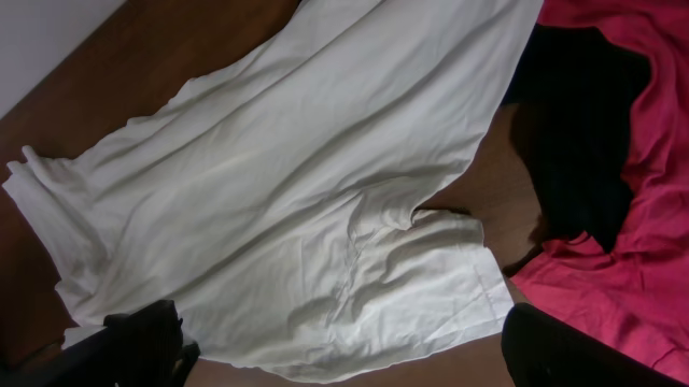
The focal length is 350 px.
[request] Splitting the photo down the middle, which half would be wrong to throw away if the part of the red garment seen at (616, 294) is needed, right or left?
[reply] right
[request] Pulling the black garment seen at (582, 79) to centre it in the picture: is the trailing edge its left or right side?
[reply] right
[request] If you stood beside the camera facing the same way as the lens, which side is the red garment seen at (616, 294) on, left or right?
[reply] right
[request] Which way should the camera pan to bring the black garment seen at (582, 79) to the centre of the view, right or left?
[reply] right
